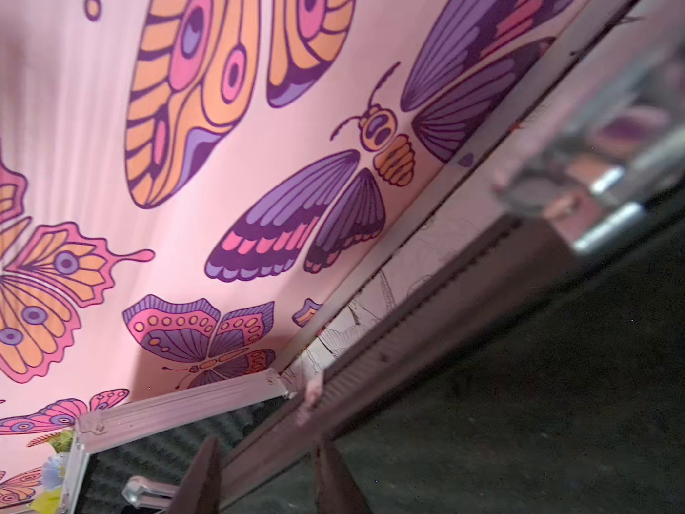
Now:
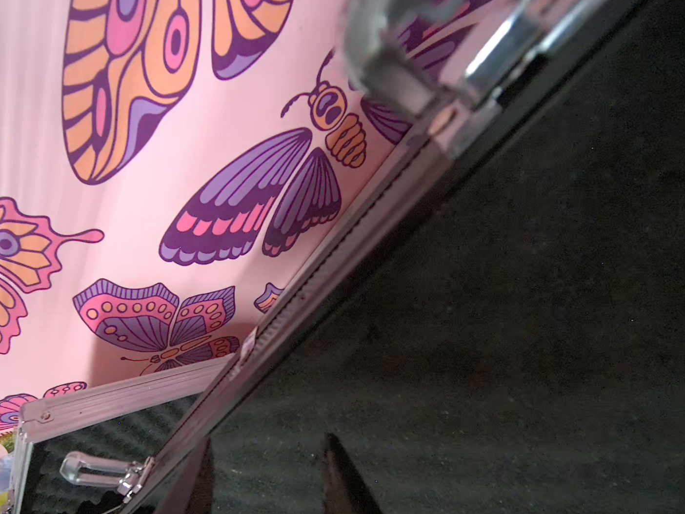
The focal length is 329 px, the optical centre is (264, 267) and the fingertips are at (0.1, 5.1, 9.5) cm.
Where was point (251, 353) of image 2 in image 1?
[322, 400]
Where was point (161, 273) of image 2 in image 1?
[205, 288]
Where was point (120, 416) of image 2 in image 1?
[166, 430]
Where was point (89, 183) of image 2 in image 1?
[144, 207]
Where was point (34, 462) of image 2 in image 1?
[88, 471]
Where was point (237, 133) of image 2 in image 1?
[285, 156]
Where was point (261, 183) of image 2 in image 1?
[306, 203]
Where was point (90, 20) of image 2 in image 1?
[156, 60]
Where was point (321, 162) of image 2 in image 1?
[368, 182]
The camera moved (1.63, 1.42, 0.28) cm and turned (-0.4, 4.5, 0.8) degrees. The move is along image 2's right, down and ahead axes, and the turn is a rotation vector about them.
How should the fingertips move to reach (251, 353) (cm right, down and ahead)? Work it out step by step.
Same point in image 1: (322, 400)
Lens distortion: small
Corrected for the turn = (322, 400) rotated by (0.4, -4.5, -0.8) degrees = (297, 395)
Shift in x = 297 - 251 = 46 px
Pixels from centre = 297 - 264 = 33 px
Depth = (focal length * move right - pixels from centre * move ahead) / shift = (329 * 1.63 - 33 * 0.28) / 46 = (536.27 - 9.24) / 46 = 527.03 / 46 = 11.5 cm
Right of the camera ~ -0.5 cm
Down from the camera ~ 2.8 cm
Offset = (right, down, depth) - fingertips = (-0.5, 2.8, 11.5) - (0.1, 5.1, 9.5) = (-0.6, -2.3, 2.0) cm
Would the fingertips close on that exact spot? no
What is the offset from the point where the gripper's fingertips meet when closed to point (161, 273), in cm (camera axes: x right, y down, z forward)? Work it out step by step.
Same point in image 1: (205, 288)
Lens distortion: small
Corrected for the turn = (205, 288) rotated by (0.4, -4.5, -0.8) degrees = (178, 287)
Shift in x = 178 - 161 = 17 px
Pixels from centre = 178 - 264 = -86 px
Depth = (focal length * move right - pixels from centre * move ahead) / shift = (329 * 1.63 - (-86) * 0.28) / 17 = (536.27 - (-24.08)) / 17 = 560.35 / 17 = 33.0 cm
Right of the camera = (x - centre x) * depth / focal length = (161 - 264) * 33.0 / 329 = -10.3 cm
Down from the camera = (y - centre y) * depth / focal length = (273 - 267) * 33.0 / 329 = 0.6 cm
Offset = (right, down, depth) - fingertips = (-10.3, 0.6, 33.0) - (0.1, 5.1, 9.5) = (-10.4, -4.5, 23.5) cm
Would the fingertips close on that exact spot? no
